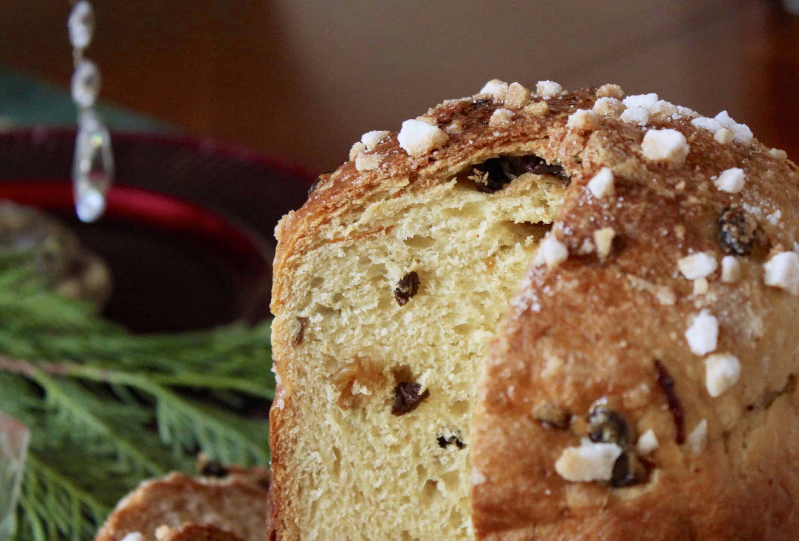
I want to know how far the faceted glass pendant at column 91, row 167 is from the white sugar crystal at column 588, row 462. Measure in centimeters. Just the number.
34.5
I want to know how far the spot at pixel column 244, row 445 is from the spot at pixel column 127, row 255. Measure in centimeters. Just the number.
15.4
I want to know how far the spot at pixel column 408, row 277 is from the spot at pixel column 423, row 412. Measure in centimeters. Just the number.
2.5
Is the white sugar crystal at column 588, row 462 more distant from the camera than 29 centimeters?
No
Say the depth of the faceted glass pendant at column 91, row 167. Measure in centimeters. Just the number.
53.0
Quick one: depth of the spot at pixel column 423, row 412? Measure in centimeters. Just the number.
25.7
Of the two, the spot at pixel column 408, row 277 and the spot at pixel column 244, row 445, which is closest to the camera?
spot at pixel column 408, row 277
Has the spot at pixel column 127, row 255 got more than 90 centimeters of space between it and the camera?
No
